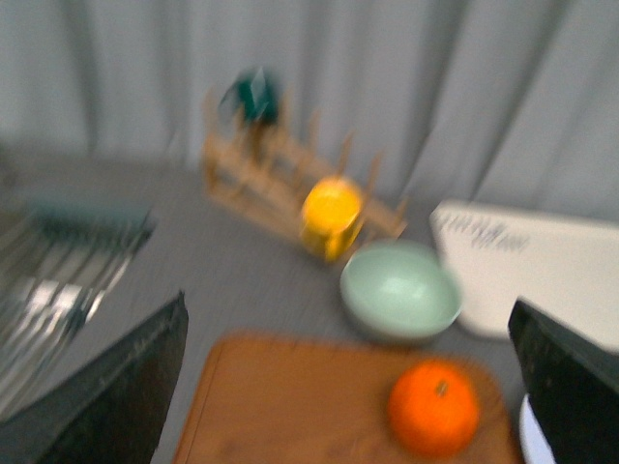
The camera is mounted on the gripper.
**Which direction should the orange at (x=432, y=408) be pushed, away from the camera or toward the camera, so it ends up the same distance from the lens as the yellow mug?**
away from the camera

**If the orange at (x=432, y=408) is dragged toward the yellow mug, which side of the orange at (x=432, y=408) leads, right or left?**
left

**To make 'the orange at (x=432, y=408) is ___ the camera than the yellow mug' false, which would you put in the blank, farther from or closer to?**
farther from

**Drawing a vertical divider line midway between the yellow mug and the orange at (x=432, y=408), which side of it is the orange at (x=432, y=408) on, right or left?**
right

